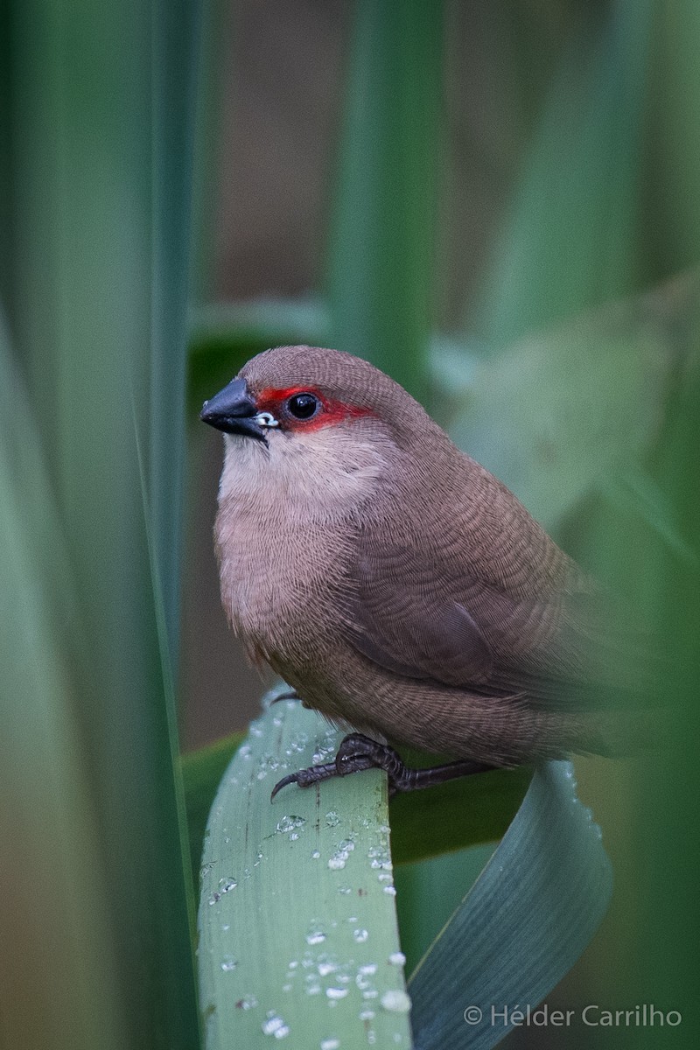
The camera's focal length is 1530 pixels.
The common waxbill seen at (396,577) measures 34 mm across.
